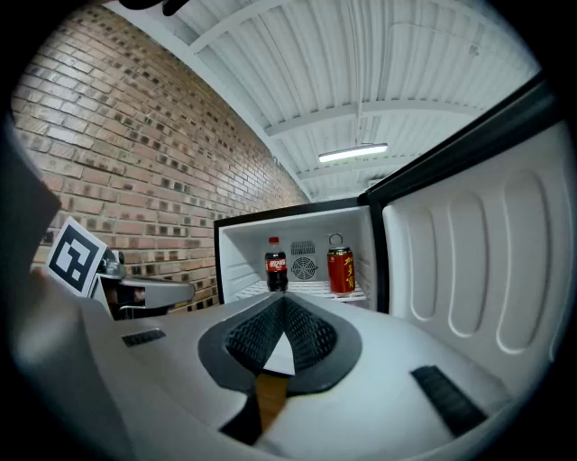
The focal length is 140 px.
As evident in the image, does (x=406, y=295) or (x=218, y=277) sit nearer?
(x=406, y=295)

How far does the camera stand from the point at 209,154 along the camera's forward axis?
2.585 feet

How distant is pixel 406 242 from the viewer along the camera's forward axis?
151 millimetres

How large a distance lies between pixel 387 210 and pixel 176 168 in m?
0.895

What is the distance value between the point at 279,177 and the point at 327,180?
200.8 cm

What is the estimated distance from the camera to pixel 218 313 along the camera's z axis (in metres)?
0.069

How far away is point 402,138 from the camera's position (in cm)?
179.3

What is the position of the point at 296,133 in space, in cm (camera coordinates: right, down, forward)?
(12.4, -149.3, 190.7)

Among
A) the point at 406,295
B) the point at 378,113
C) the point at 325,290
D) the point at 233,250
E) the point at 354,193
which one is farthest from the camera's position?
the point at 354,193

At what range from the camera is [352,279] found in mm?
300

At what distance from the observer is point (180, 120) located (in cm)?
55.3

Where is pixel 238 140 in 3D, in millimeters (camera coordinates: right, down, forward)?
(-457, -798, 1085)

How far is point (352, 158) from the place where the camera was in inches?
103.93

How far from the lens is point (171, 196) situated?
0.559 metres

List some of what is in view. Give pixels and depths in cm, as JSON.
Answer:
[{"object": "cola bottle", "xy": [276, 265], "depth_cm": 35.9}, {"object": "red can", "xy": [340, 270], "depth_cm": 30.4}]

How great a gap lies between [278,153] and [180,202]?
5.745 ft

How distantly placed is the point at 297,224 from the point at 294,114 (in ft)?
6.404

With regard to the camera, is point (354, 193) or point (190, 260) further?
point (354, 193)
